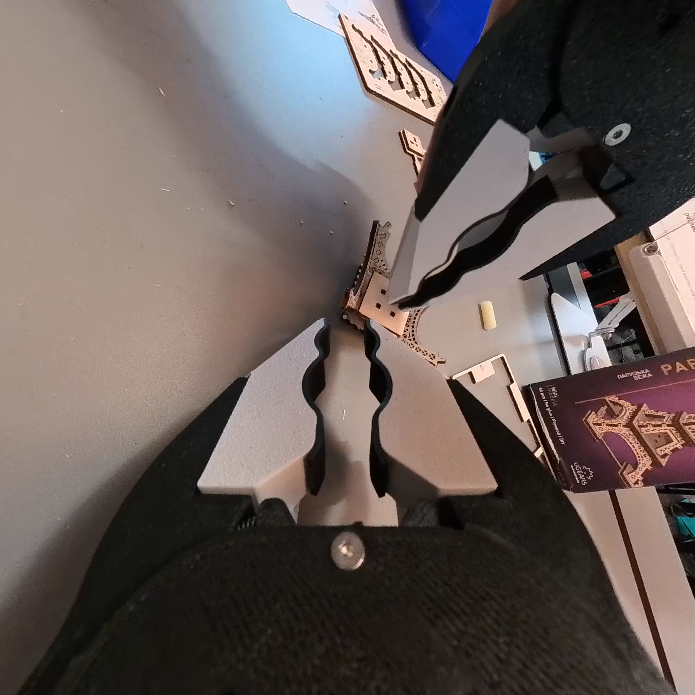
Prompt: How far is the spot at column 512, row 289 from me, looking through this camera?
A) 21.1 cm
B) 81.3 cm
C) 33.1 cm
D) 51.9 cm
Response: C) 33.1 cm

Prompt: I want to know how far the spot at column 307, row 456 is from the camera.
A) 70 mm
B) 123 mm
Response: A) 70 mm

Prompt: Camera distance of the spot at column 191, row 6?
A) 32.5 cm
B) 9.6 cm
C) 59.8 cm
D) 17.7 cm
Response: D) 17.7 cm

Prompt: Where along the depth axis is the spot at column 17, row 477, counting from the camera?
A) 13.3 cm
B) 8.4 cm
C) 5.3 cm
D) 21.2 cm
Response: B) 8.4 cm

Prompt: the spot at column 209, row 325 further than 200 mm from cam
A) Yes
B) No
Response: B) No

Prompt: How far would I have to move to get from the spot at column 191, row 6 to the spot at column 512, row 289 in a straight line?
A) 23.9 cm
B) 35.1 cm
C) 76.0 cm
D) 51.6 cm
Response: B) 35.1 cm

